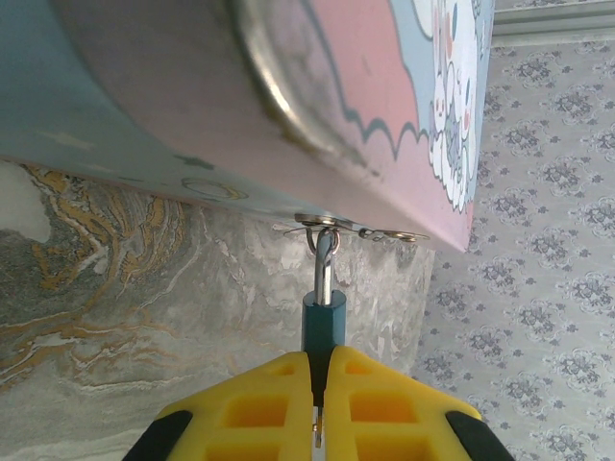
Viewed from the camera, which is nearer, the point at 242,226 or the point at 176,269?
the point at 176,269

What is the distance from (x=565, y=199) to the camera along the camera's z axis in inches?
22.31

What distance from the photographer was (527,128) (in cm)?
60.3

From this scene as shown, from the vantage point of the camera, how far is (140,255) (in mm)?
119

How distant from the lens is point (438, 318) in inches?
24.24

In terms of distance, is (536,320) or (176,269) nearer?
(176,269)

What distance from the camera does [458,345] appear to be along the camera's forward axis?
1.965 ft

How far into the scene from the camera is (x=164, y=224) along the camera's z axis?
126mm

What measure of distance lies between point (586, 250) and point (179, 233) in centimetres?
61.7

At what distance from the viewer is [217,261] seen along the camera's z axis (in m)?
0.153

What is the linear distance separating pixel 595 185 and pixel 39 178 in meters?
0.680

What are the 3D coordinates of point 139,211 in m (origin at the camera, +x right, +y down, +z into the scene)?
(-0.051, -0.006, 0.116)

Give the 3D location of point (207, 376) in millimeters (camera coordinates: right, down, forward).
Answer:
(-42, 61, 159)

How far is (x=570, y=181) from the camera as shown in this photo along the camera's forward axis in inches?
22.34

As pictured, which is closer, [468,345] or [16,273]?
[16,273]

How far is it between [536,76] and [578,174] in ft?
0.577

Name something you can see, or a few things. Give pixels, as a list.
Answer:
- tin [191,96]

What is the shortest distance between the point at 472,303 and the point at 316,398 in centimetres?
58.7
